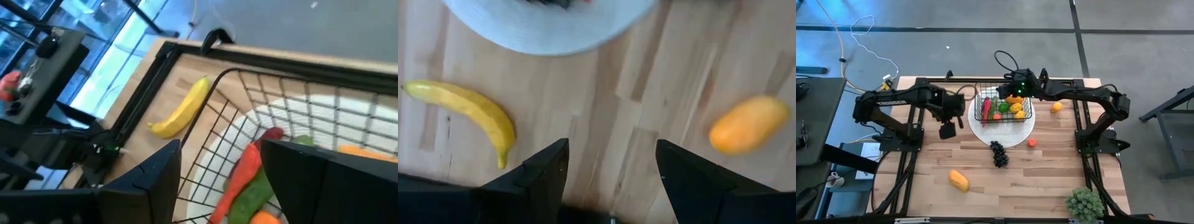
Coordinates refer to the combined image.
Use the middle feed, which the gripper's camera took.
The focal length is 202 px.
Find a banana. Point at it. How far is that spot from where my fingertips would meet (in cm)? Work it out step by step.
Where the fingertips would meet: pixel (617, 148), depth ≈ 11.0 cm
Banana: pixel (467, 108), depth ≈ 28.7 cm
Ahead = object depth − fingertip depth = 28.7 − 11.0 = 17.7 cm
Right of the fingertips ≈ -19.8 cm
Down from the fingertips ≈ -2.6 cm
Total distance = √(ahead² + right² + down²) = √(17.7² + (-19.8)² + (-2.6)²) = 26.7 cm
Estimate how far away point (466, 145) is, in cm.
33.7
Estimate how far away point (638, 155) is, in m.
0.345
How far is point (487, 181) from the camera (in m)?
0.352
